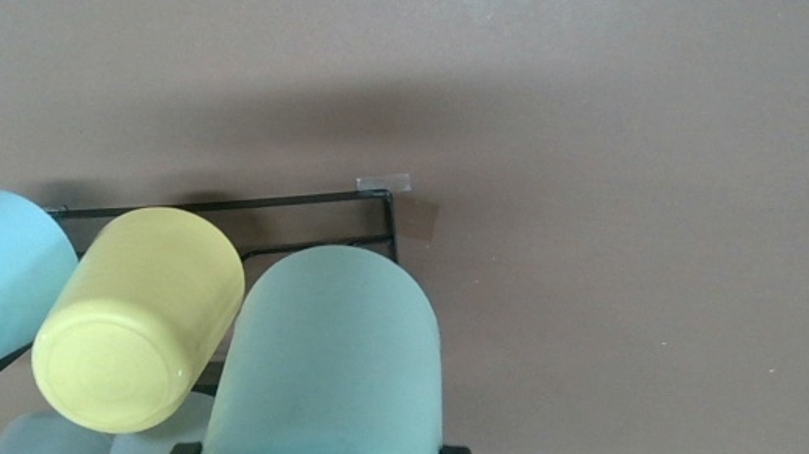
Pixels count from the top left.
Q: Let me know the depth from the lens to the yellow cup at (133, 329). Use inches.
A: roughly 8.4 in
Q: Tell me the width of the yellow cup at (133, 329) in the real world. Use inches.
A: roughly 2.4 in
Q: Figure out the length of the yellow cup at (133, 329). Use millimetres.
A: roughly 102 mm
